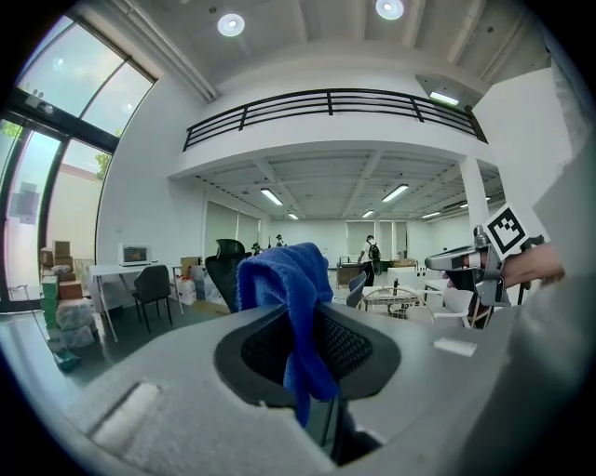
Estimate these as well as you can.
(1) The surface at (x=337, y=178) — depth?
Solution: Looks like 2.85 m.
(2) The surface at (x=334, y=236) is how far from the surface at (x=337, y=178)?
Solution: Roughly 2.62 m.
(3) Relative to the camera, is the surface at (x=334, y=236) nearer than the surface at (x=363, y=172)?
Solution: No.
(4) Say how much deeper the surface at (x=291, y=185) sits than the surface at (x=277, y=106).
Solution: The gap is 1.59 m.
(5) What distance separates the surface at (x=391, y=121) from the camera?
Solution: Somewhere near 1.35 m.
(6) How far is the surface at (x=236, y=152) from where the picture was taken?
Solution: 1.74 m or so.
